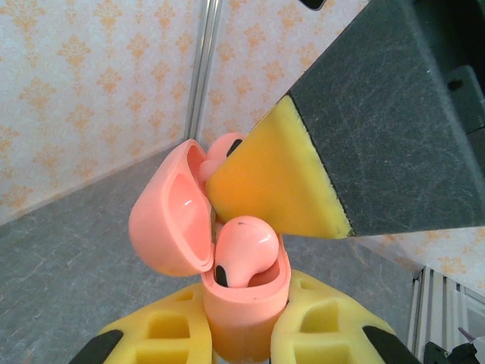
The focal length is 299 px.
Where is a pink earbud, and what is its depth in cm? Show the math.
Position in the image: (246, 254)
Opposite edges: (221, 267), (270, 227)
Apparent span = √((270 − 221)² + (267 − 227)²) = 63 px
Physical span ≈ 1.4 cm
Depth = focal length × physical span / apparent span = 299 × 1.4 / 63 = 6.6 cm
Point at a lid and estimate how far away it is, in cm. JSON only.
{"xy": [168, 220], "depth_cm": 5.7}
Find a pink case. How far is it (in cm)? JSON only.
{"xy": [242, 311], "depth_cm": 6.3}
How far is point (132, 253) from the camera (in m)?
0.554
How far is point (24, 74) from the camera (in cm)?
46.9
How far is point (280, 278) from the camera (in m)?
0.069
